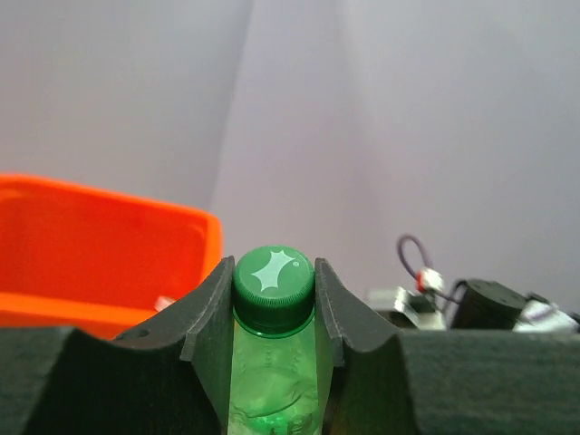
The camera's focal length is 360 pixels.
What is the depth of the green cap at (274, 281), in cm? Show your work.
Actual size ~ 3.2 cm
Endpoints: (274, 246), (274, 336)
Size in pixels = 336 - 246 = 90 px
Distance = focal length * actual size / size in pixels = 360 * 3.2 / 90 = 12.8 cm
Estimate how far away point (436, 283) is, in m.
0.325
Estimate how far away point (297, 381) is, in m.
0.125
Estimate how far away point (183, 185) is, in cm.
83.8
